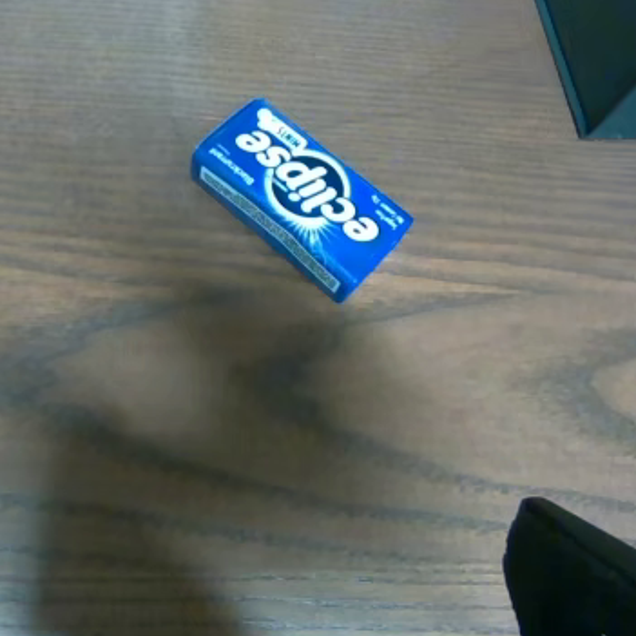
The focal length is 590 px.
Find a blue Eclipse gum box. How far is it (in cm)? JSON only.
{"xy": [330, 221], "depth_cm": 20.6}
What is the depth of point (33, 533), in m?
0.18
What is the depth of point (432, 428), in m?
0.21
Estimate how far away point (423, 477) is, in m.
0.20
